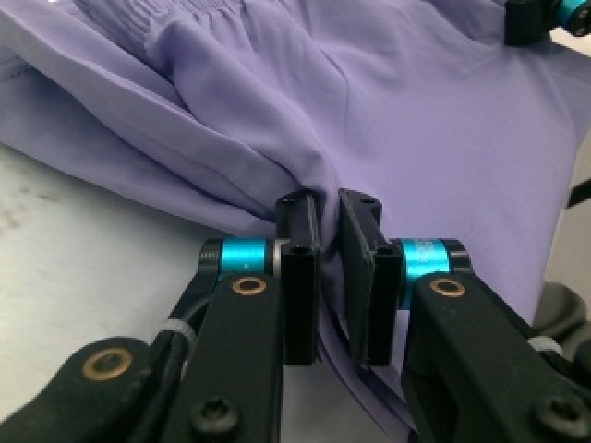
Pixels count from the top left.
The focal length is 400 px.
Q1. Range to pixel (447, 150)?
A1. 16.2 cm.

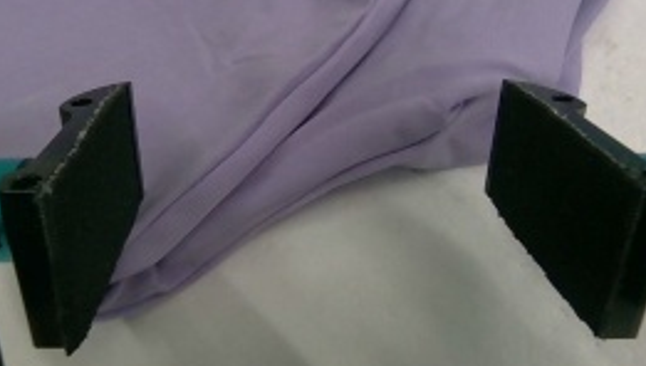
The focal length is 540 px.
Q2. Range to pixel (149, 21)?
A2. 13.6 cm.

